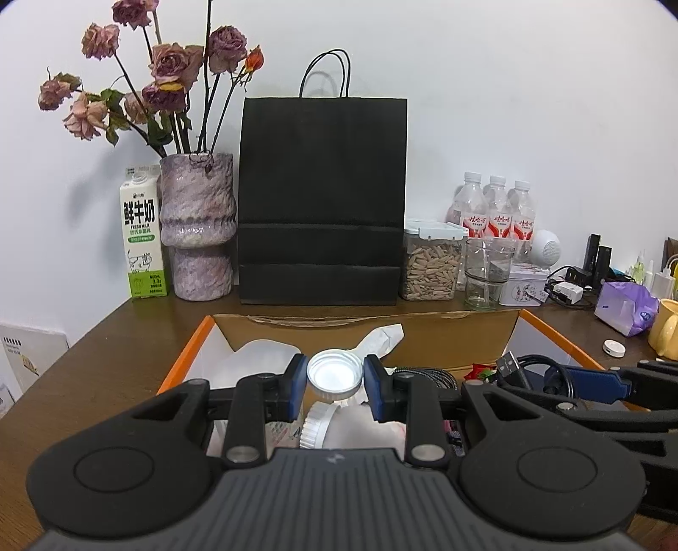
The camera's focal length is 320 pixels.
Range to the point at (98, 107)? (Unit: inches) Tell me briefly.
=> From the lens, the point at (98, 107) is about 11.6 inches away.
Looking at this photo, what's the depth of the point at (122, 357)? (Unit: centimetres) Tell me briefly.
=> The point at (122, 357) lies at roughly 31.6 centimetres from the camera.
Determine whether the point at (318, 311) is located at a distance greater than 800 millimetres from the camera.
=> No.
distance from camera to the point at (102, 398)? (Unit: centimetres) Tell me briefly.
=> The point at (102, 398) appears at a camera distance of 24.2 centimetres.
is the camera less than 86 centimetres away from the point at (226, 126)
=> Yes.
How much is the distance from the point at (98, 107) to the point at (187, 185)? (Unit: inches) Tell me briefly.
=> The point at (98, 107) and the point at (187, 185) are 7.6 inches apart.
